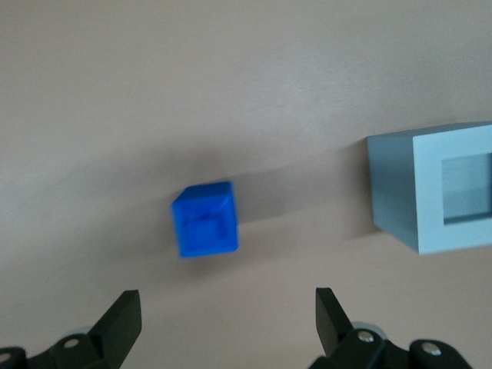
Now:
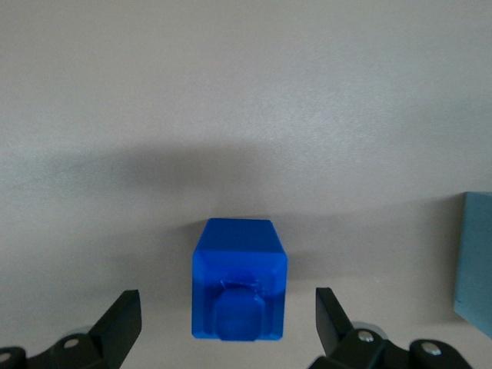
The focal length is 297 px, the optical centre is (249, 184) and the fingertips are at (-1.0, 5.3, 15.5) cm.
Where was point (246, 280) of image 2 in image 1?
[206, 213]
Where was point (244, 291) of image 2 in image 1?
[205, 219]
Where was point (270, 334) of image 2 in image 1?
[228, 245]
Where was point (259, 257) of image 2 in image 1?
[212, 198]
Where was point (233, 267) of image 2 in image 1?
[198, 208]
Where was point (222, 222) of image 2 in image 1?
[195, 187]
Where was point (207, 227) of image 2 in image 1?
[184, 191]
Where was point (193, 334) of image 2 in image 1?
[180, 256]
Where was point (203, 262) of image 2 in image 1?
[178, 209]
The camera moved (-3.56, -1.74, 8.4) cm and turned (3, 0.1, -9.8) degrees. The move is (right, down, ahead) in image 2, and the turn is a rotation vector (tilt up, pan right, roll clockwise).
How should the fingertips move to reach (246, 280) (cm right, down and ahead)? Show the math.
Same point in image 1: (206, 213)
Lens distortion: small
Without the rotation = (206, 213) rotated by (-3, -0.1, 9.8) degrees = (200, 221)
Disparity in y = 221 - 280 = -59 px
Pixels from centre = 221 - 184 = 37 px
Depth = (focal length · move down - pixels from centre · move ahead) / disparity = (297 · (-1.74) - 37 · 8.4) / (-59) = (-516.78 - 310.8) / (-59) = -827.58 / (-59) = 14.0 cm
Right of the camera = (x - centre x) · depth / focal length = (246 - 249) · 14.0 / 297 = -0.1 cm
Down from the camera = (y - centre y) · depth / focal length = (280 - 184) · 14.0 / 297 = 4.5 cm
Offset = (right, down, depth) - fingertips = (-0.1, 4.5, 14.0) - (-1.0, 5.3, 15.5) = (0.9, -0.8, -1.5) cm
Is that point where the fingertips would close? yes
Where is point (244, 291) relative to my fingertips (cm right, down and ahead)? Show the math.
Same point in image 1: (205, 219)
Lens distortion: small
Without the rotation = (205, 219) rotated by (-3, -0.1, 9.8) degrees = (197, 227)
Disparity in y = 227 - 291 = -64 px
Pixels from centre = 227 - 184 = 43 px
Depth = (focal length · move down - pixels from centre · move ahead) / disparity = (297 · (-1.74) - 43 · 8.4) / (-64) = (-516.78 - 361.2) / (-64) = -877.98 / (-64) = 13.7 cm
Right of the camera = (x - centre x) · depth / focal length = (244 - 249) · 13.7 / 297 = -0.2 cm
Down from the camera = (y - centre y) · depth / focal length = (291 - 184) · 13.7 / 297 = 4.9 cm
Offset = (right, down, depth) - fingertips = (-0.2, 4.9, 13.7) - (-1.0, 5.3, 15.5) = (0.8, -0.4, -1.8) cm
Is that point where the fingertips would close? yes
